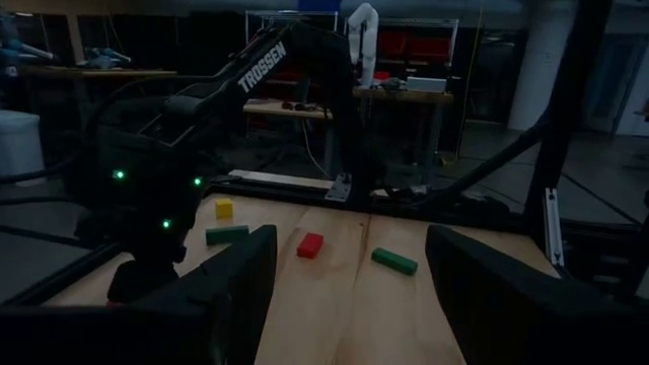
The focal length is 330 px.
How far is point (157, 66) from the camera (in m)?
3.765
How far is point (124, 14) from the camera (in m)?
3.996
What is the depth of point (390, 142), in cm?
335.7
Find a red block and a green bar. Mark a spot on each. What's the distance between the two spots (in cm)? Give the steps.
Red block: at (314, 239), depth ≈ 59.6 cm
Green bar: at (386, 258), depth ≈ 55.2 cm
Gap across the image ≈ 12.5 cm
Depth gap = 59.6 - 55.2 = 4.4 cm
Straight-line distance = √(gap across the image² + depth gap²) = √(12.5² + 4.4²) = 13.3 cm
